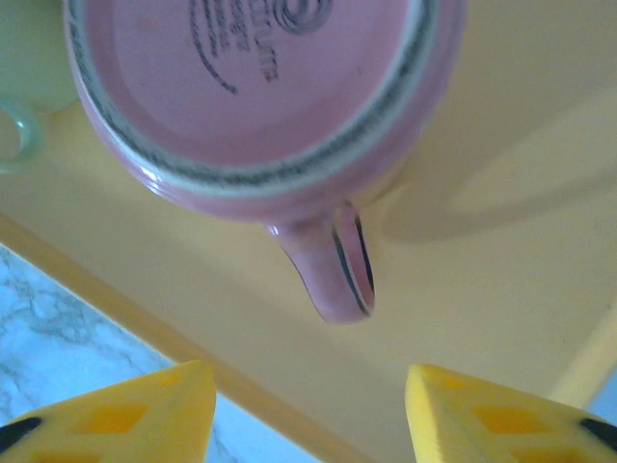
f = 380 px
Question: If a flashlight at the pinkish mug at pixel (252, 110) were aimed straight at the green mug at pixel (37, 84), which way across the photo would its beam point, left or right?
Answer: Left

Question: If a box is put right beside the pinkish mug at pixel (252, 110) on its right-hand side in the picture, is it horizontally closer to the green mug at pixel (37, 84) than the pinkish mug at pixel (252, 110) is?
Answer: No

